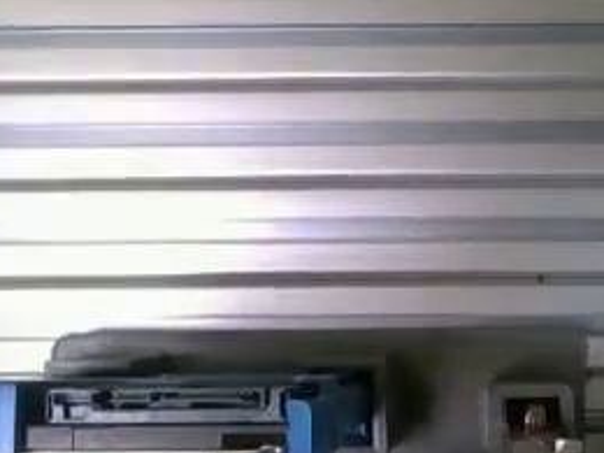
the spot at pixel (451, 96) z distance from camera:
37.9cm
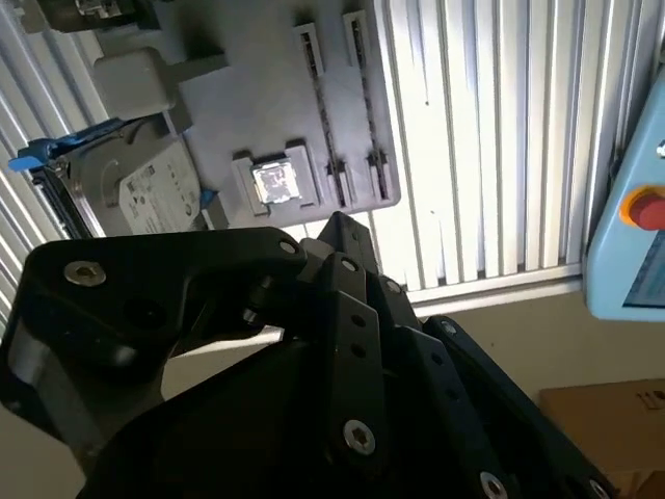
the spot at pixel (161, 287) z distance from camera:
7.8cm
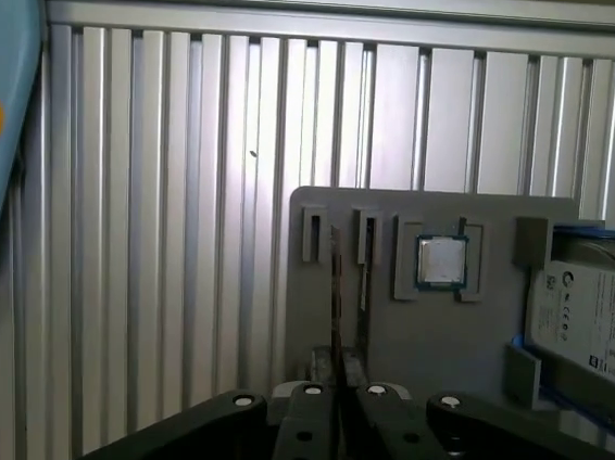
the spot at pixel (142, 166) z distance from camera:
29.7cm
